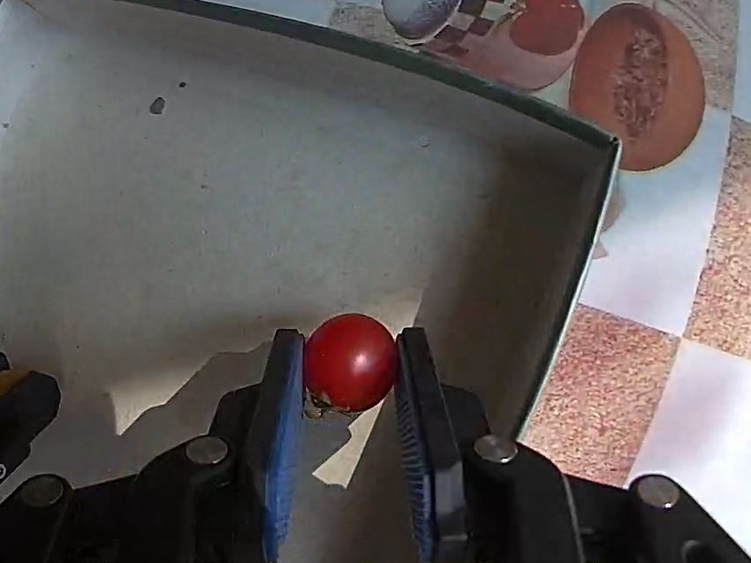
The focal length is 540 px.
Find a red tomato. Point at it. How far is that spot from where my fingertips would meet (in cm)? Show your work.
Where the fingertips would meet: at (350, 359), depth ≈ 12.9 cm
Red tomato: at (352, 354), depth ≈ 11.1 cm
Forward = object depth − fingertip depth = 11.1 − 12.9 = -1.8 cm
Right of the fingertips ≈ 0.0 cm
Down from the fingertips ≈ -0.6 cm
Distance = √(forward² + right² + down²) = √((-1.8)² + 0.0² + (-0.6)²) = 1.9 cm
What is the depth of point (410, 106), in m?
0.141
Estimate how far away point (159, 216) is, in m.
0.162
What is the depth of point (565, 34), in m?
0.145
